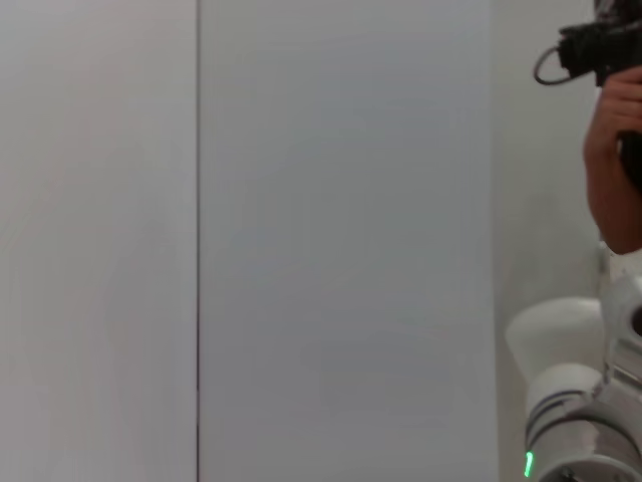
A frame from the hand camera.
- From this vantage point, how far off is pixel (356, 418)? Use a full sentence.
- Seen from the camera, pixel (356, 418) lies at a depth of 73.4cm.
- Note to self: check how much farther pixel (561, 215) is from the camera than pixel (19, 228). Use a full sentence.
- Depth-wise, pixel (561, 215) exceeds pixel (19, 228) by 76.5cm.
- What depth would a depth sensor at the camera report for pixel (282, 378)? Use a full sentence.
- The picture puts pixel (282, 378) at a depth of 73.9cm.
